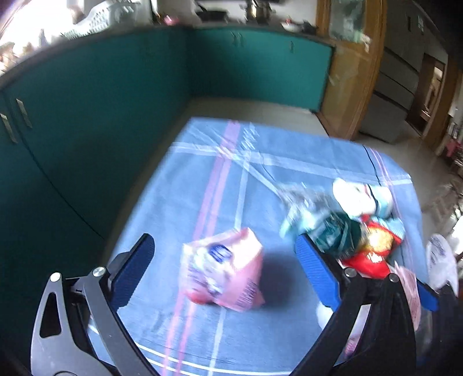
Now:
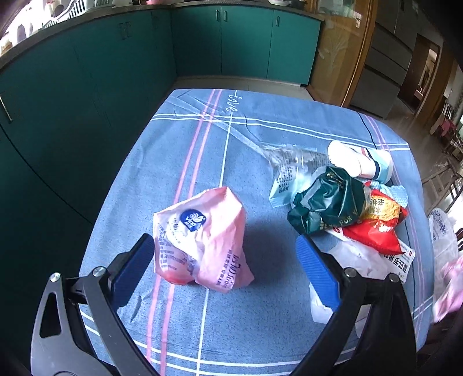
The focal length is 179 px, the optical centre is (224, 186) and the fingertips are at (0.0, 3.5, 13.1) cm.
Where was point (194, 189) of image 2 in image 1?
[216, 223]
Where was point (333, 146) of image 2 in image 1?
[338, 185]
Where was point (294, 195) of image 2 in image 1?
[301, 231]
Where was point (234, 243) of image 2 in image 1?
[253, 276]
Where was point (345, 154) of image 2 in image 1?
[349, 194]
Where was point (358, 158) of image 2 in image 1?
[360, 199]
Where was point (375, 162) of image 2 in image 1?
[375, 200]
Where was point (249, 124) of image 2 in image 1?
[265, 163]
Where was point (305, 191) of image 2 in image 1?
[312, 230]
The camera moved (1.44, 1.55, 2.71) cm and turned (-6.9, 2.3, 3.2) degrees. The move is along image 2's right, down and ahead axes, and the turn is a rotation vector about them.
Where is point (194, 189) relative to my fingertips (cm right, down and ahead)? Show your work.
Same point in image 1: (216, 223)
Lens distortion: small
Without the rotation = (216, 223) rotated by (6.9, -2.3, -3.2) degrees = (210, 202)
Parallax in x = 210 − 194 = 16 px
Pixels from centre = 210 − 224 = -14 px
Depth = (focal length × move right − pixels from centre × move ahead) / parallax = (179 × 1.44 − (-14) × 2.71) / 16 = (257.76 − (-37.94)) / 16 = 295.7 / 16 = 18.5 cm
Right of the camera = (x − centre x) × depth / focal length = (194 − 224) × 18.5 / 179 = -3.1 cm
Down from the camera = (y − centre y) × depth / focal length = (189 − 186) × 18.5 / 179 = 0.3 cm
From the fingertips = (right, down, depth) − fingertips = (-3.1, 0.3, 18.5) − (0.0, 3.5, 13.1) = (-3.1, -3.2, 5.4) cm
Between the fingers? no
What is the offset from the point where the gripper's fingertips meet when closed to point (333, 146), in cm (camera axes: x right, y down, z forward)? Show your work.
Same point in image 1: (338, 185)
Lens distortion: too large to triangulate
Depth ≈ 21.3 cm
Right of the camera ≈ 15.4 cm
Down from the camera ≈ -5.6 cm
From the fingertips = (right, down, depth) − fingertips = (15.4, -5.6, 21.3) − (0.0, 3.5, 13.1) = (15.4, -9.1, 8.2) cm
Between the fingers? no
